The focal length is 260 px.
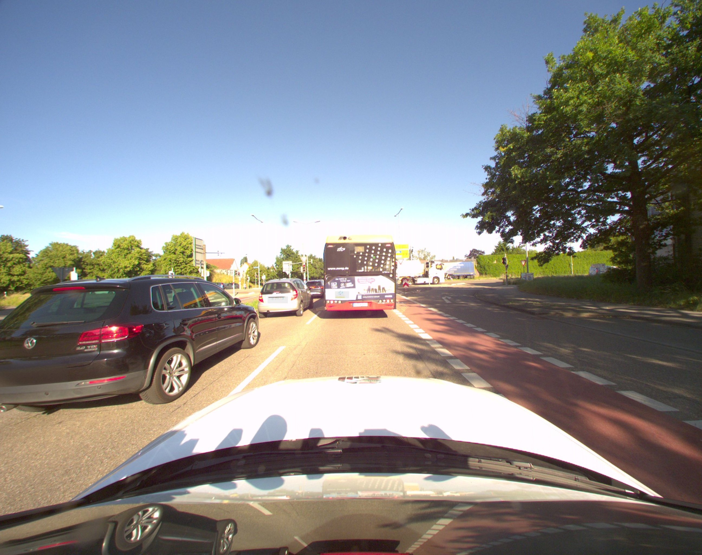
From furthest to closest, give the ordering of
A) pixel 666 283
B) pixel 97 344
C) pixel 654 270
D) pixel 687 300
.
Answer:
pixel 654 270
pixel 666 283
pixel 687 300
pixel 97 344

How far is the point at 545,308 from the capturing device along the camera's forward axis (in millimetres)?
10563

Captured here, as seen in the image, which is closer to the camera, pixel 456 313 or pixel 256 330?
pixel 256 330

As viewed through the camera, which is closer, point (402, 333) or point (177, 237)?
point (402, 333)

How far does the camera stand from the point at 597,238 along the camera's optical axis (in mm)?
16330

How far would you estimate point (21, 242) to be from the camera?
6063 centimetres

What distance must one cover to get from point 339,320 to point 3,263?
3284 inches

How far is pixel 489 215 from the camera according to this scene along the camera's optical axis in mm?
12380

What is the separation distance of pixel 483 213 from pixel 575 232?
6347 mm

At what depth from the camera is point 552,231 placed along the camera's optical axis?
1515 cm

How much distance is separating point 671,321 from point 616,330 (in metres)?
1.85

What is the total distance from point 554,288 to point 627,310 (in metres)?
6.36

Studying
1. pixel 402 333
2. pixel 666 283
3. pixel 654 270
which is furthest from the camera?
pixel 654 270

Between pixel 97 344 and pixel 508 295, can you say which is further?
pixel 508 295

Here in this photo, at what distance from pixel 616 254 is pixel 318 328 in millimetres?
19009

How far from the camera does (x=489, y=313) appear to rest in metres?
10.4

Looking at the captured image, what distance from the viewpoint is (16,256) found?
5498 centimetres

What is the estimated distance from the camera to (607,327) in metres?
7.38

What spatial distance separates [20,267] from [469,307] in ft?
286

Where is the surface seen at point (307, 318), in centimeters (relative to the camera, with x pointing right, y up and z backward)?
(-182, -160, -995)

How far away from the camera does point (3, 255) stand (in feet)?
175

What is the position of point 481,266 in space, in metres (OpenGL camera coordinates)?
(31.04, 2.23, -65.07)

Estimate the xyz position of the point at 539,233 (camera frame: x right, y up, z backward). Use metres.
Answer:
(13.01, 2.98, -18.59)
